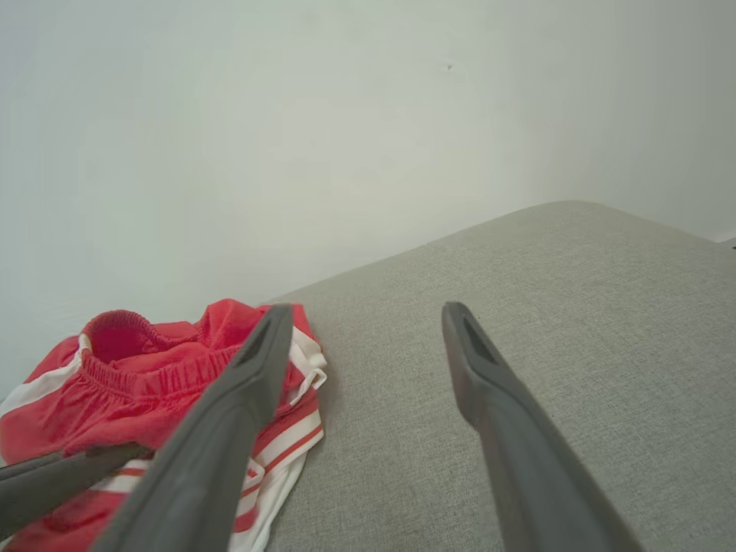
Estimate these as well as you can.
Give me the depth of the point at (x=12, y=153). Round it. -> About 58 centimetres
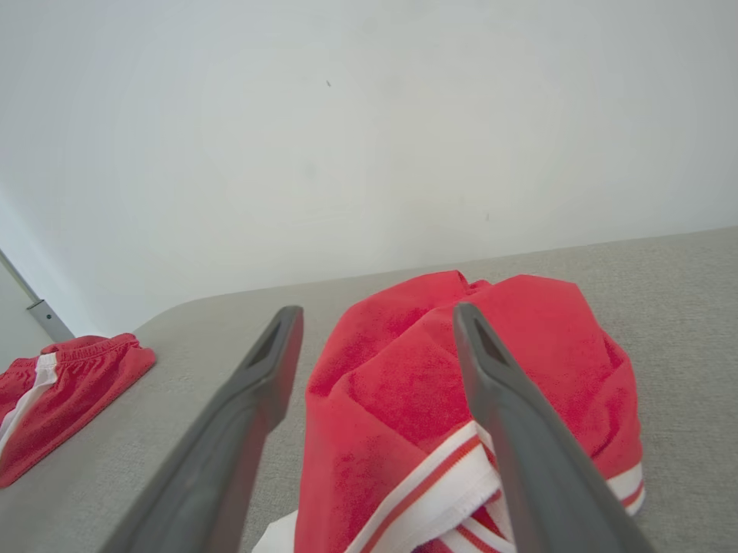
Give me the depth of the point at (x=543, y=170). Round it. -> About 53 centimetres
